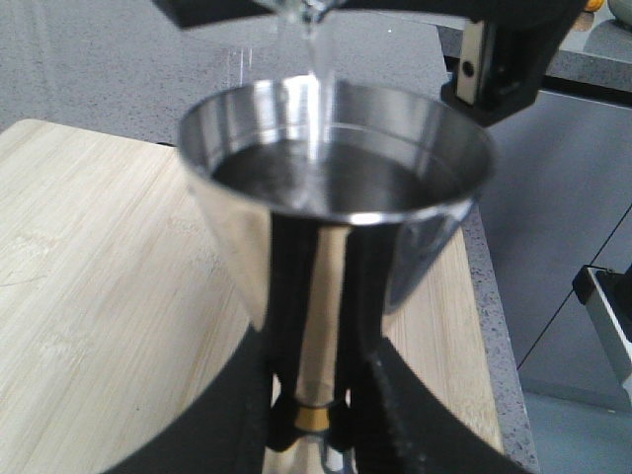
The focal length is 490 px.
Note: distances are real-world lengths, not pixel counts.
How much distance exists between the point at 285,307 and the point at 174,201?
0.197 metres

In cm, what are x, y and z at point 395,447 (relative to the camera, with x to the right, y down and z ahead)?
(1.1, 3.1, 6.7)

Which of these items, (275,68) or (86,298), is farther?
(275,68)

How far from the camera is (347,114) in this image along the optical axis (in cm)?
11.5

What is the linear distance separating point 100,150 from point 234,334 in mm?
155

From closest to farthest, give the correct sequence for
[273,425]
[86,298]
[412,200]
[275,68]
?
[273,425] < [412,200] < [86,298] < [275,68]

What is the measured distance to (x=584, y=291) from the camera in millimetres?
418

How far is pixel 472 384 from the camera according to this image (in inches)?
7.92

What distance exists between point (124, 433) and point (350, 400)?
117mm

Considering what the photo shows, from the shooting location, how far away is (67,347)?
185 millimetres

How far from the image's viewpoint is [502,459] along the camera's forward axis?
6.5 centimetres

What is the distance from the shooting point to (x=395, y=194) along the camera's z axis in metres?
0.112

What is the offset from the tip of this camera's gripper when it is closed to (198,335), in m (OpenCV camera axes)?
(-0.047, 0.015, 0.082)

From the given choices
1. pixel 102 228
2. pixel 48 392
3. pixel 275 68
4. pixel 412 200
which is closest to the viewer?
pixel 412 200

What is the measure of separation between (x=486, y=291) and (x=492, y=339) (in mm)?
33

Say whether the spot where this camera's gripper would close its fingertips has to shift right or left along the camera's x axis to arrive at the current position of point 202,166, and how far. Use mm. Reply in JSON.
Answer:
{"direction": "left", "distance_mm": 22}

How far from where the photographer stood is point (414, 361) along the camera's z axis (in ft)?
0.674

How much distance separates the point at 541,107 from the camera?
728 mm

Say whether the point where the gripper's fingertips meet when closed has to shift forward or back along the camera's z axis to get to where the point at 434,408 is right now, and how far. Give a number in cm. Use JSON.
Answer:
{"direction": "back", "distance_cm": 3.9}

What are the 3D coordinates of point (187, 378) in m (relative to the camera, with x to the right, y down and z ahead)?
(-0.048, 0.060, 0.182)

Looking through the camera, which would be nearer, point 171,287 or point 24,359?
point 24,359

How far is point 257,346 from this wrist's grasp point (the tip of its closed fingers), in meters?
0.028

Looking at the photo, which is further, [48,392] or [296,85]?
[48,392]

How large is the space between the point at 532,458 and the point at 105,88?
0.374 m

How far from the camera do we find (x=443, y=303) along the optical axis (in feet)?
0.767

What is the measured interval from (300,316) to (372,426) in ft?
0.066

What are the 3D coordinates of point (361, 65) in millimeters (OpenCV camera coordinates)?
(48, -162, 520)
